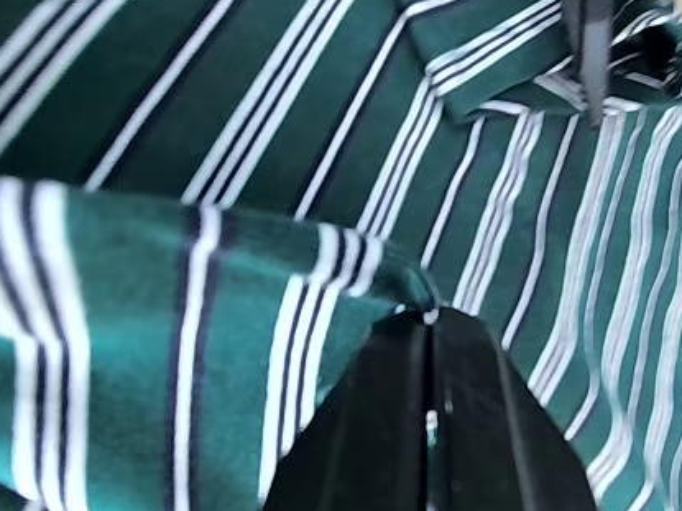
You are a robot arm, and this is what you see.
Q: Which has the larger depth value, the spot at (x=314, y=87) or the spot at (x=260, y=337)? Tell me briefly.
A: The spot at (x=314, y=87) is further away.
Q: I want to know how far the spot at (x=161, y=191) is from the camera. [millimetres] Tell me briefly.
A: 117 mm.
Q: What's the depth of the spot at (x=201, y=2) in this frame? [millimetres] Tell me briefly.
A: That's 133 mm.
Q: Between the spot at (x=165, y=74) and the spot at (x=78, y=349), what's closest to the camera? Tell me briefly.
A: The spot at (x=78, y=349), it seems.
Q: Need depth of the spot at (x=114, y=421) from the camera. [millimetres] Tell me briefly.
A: I'd say 100 mm.
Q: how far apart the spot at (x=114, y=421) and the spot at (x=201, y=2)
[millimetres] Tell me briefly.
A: Approximately 101 mm.
